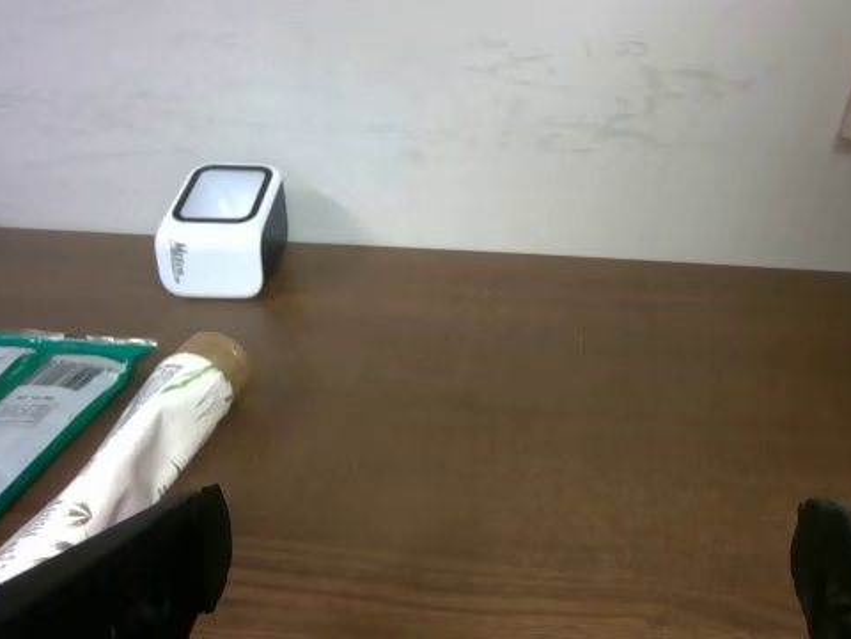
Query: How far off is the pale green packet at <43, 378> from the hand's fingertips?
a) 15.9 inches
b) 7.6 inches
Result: a
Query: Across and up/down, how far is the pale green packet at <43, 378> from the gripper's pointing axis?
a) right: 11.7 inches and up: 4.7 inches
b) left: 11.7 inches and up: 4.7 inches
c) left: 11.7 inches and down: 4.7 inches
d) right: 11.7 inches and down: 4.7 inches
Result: c
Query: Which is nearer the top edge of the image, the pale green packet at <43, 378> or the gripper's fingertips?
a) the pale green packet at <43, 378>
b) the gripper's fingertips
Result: a
